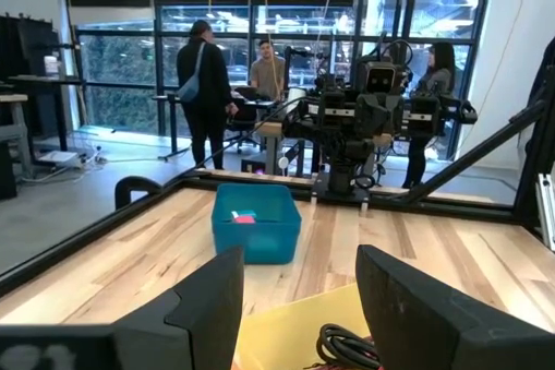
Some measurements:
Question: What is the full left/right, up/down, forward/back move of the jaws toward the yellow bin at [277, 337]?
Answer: 1 cm left, then 16 cm down, then 15 cm forward

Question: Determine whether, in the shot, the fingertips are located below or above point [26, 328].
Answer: above

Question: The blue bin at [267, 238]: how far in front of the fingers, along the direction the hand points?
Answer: 35 cm

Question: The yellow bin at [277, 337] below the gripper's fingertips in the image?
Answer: yes

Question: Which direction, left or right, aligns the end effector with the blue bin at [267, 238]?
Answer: left

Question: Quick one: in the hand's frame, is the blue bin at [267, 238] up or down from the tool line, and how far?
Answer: 16 cm down

